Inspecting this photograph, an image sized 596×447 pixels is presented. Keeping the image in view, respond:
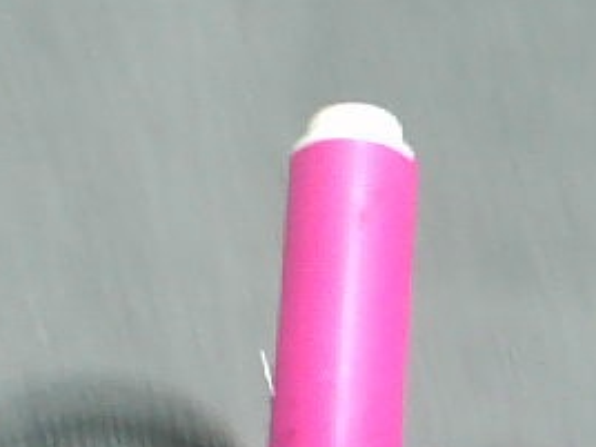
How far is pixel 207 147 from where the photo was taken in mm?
506

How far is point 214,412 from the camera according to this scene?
0.389 meters

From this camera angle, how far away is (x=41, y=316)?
16.77 inches

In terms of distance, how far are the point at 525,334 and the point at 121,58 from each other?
26.2 centimetres

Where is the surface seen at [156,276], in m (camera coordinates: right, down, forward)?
(-0.057, 0.022, 0.442)

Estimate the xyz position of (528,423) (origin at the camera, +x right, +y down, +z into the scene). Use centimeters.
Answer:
(8.1, 7.0, 38.0)

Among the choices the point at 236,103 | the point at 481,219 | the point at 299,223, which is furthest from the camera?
the point at 236,103

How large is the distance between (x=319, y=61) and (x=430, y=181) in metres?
0.107

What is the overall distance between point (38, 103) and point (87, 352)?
16.6cm

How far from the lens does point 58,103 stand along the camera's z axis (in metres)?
0.532

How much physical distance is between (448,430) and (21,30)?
0.330 m

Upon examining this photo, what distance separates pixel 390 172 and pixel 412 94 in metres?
0.420

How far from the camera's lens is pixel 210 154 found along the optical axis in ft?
1.645

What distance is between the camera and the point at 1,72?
55.3 centimetres

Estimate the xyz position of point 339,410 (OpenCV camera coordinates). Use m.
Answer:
(0.004, 0.019, 0.112)

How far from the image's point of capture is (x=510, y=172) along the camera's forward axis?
1.605 ft

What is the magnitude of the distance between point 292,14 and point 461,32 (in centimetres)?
9.1

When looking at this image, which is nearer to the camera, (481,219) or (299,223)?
(299,223)

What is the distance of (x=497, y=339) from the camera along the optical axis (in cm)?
41.2

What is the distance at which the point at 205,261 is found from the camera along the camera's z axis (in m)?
0.448

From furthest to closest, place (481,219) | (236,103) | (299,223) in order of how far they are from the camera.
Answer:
(236,103) > (481,219) > (299,223)
